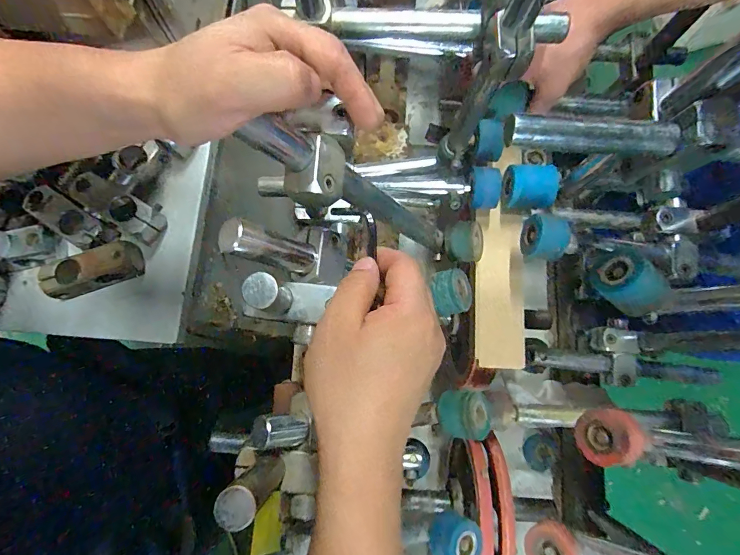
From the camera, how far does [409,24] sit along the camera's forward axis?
1.159 ft

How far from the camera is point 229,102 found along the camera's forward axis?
0.646 feet

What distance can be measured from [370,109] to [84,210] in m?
0.308

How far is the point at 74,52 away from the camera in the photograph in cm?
21.9

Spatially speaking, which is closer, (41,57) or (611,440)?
(41,57)

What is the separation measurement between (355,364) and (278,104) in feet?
0.476

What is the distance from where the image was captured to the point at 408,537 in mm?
419

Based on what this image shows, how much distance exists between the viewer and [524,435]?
67.9 centimetres

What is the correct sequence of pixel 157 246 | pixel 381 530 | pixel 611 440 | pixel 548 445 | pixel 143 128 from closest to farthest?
pixel 381 530, pixel 143 128, pixel 611 440, pixel 157 246, pixel 548 445

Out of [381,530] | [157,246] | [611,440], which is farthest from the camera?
[157,246]

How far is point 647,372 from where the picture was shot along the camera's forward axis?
49.8cm

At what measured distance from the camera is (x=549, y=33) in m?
0.351

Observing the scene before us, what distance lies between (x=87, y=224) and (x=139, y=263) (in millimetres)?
61

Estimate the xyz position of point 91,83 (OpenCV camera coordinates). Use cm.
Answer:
(-15.4, -10.7, 21.6)

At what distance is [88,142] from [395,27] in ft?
0.885

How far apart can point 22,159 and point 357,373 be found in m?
0.260

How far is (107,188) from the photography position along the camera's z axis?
38.0 centimetres

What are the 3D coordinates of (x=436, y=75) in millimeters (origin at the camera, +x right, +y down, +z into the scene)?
(136, -417, 803)

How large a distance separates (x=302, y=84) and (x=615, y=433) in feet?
1.272

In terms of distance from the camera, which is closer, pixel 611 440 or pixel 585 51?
pixel 611 440

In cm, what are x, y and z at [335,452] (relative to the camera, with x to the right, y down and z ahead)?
(-1.8, 9.2, 20.5)

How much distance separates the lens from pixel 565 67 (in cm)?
41.0

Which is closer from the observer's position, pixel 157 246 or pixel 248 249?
pixel 248 249
